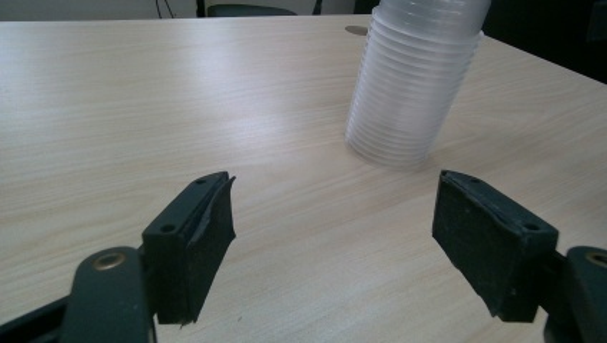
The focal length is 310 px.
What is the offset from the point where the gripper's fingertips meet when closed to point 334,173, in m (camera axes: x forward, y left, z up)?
(0.116, -0.013, 0.006)

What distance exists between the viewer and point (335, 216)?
0.198m

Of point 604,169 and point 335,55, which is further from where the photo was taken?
point 335,55

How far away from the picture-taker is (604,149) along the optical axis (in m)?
0.301

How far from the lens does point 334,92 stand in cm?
32.8

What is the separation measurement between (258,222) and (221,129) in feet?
0.336

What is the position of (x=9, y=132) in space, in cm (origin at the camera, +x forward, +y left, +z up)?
(22.3, 21.3, 2.9)

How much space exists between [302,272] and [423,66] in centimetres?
14.0

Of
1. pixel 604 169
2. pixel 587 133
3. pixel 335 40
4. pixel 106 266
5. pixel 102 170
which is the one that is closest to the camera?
pixel 106 266

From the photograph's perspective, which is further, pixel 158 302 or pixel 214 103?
pixel 214 103

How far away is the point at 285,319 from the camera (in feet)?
0.482

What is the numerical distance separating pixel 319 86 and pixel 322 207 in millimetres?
174

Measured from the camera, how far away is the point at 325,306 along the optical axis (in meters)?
0.154

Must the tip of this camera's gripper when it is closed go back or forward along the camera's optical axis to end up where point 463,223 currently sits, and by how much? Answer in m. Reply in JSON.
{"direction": "back", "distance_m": 0.029}

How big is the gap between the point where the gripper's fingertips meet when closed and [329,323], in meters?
0.074

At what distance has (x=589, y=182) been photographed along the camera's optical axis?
258 mm

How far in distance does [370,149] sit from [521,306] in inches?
6.83

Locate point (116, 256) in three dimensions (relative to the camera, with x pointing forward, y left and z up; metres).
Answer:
(0.065, 0.040, -0.018)

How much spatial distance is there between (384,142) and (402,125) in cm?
1.9

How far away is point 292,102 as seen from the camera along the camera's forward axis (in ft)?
0.986

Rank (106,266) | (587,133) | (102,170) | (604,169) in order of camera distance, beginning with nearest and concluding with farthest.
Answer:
(106,266) < (102,170) < (604,169) < (587,133)

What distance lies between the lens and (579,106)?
0.372 meters

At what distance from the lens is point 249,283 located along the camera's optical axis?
15.8 centimetres

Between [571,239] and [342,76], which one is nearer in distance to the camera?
[571,239]

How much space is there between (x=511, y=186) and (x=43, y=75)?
42.0cm

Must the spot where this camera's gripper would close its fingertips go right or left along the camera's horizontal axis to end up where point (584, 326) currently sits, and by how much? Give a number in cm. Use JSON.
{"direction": "right", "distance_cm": 3.6}

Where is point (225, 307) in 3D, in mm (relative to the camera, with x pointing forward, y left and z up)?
(148, 37, -65)
